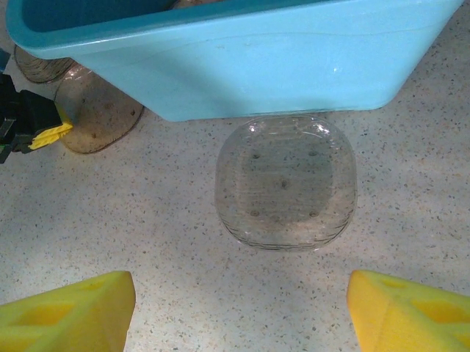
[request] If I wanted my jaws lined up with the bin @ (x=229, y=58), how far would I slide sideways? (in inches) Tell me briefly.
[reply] For the bin: 0.3 inches left.
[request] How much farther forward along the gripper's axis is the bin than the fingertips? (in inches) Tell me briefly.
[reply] The bin is 6.5 inches ahead.
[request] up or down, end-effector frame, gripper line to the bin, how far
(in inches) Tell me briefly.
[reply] Just 2.3 inches up.
